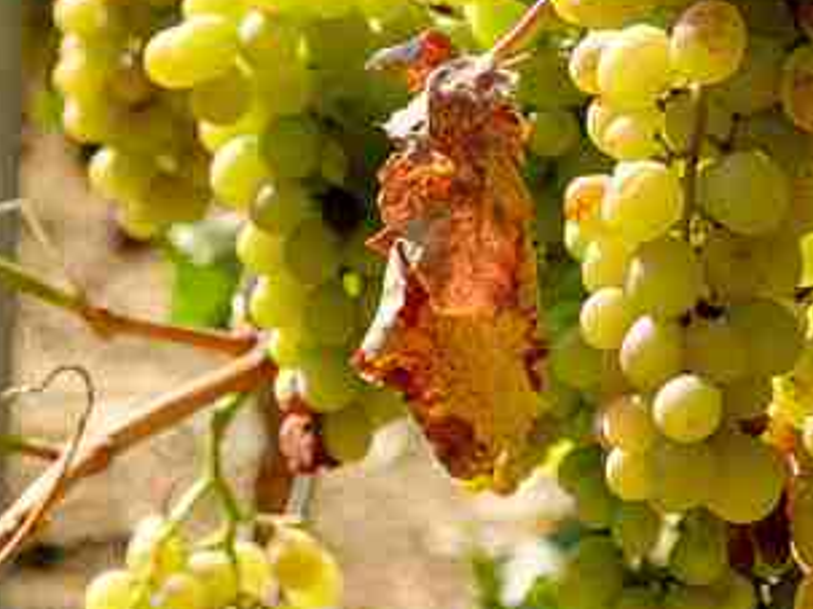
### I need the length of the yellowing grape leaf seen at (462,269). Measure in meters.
0.118 m.

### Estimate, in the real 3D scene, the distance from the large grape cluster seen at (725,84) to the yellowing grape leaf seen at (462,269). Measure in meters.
0.090 m.

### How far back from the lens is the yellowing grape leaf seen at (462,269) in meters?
1.018 m.

